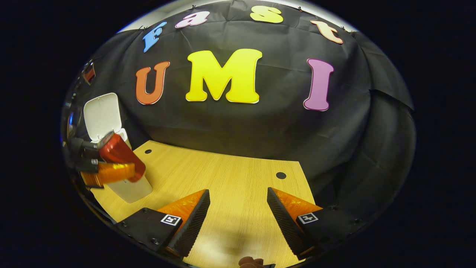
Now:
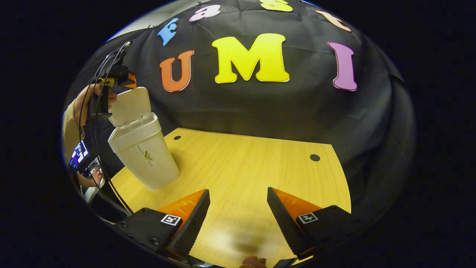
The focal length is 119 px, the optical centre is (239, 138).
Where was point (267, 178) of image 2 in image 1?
[234, 195]
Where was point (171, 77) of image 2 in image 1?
[145, 89]
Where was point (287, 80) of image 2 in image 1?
[256, 102]
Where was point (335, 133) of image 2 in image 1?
[302, 152]
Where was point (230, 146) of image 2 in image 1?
[198, 163]
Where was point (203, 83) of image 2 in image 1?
[175, 98]
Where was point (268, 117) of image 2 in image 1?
[236, 136]
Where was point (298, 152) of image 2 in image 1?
[265, 169]
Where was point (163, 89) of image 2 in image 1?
[136, 101]
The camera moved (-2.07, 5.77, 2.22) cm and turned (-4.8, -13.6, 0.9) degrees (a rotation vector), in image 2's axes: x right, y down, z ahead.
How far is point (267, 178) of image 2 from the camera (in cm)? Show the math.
Same point in image 1: (234, 195)
Lens distortion: too large to triangulate
Depth by eye ≈ 43.8 cm
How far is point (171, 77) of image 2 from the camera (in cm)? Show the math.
Same point in image 1: (145, 89)
Lens distortion: too large to triangulate
Depth by eye ≈ 60.8 cm
